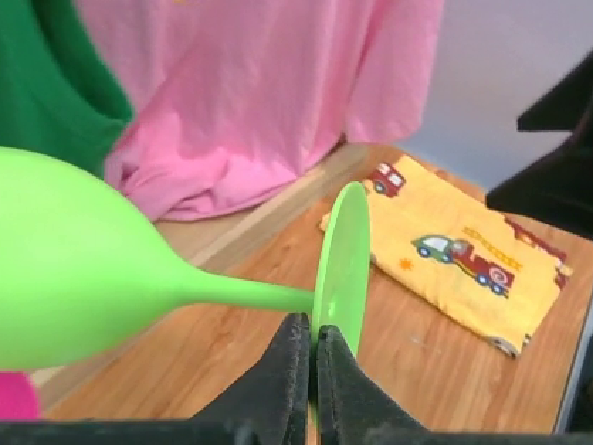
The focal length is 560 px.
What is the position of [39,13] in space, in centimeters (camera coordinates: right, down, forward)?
(-15.0, -12.1, 33.5)

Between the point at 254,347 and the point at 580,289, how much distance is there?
0.438 m

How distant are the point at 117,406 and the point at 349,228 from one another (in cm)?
46.8

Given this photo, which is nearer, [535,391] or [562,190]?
[562,190]

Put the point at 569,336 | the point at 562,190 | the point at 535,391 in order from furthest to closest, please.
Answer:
the point at 569,336 > the point at 535,391 > the point at 562,190

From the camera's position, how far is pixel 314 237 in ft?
2.355

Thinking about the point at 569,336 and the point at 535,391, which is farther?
the point at 569,336

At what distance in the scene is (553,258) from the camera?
28.92 inches

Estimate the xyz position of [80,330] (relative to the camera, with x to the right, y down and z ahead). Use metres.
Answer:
(-0.067, 0.034, 0.173)

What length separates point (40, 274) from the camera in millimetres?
164

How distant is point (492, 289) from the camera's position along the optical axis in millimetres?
682

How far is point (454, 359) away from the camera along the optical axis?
2.046 feet

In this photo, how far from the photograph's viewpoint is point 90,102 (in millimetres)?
379

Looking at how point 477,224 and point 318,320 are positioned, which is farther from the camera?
point 477,224

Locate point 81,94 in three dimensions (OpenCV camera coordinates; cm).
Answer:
(-14.0, -8.3, 37.3)

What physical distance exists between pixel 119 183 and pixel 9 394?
424mm

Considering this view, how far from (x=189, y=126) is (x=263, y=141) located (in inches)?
3.83

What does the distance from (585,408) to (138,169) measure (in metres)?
0.594

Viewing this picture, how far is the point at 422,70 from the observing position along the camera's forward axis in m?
0.602

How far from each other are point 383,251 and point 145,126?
0.340 metres

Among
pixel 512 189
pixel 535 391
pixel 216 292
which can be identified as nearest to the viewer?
pixel 216 292

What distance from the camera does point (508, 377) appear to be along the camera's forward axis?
2.021 feet

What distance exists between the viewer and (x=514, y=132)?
2.580 ft
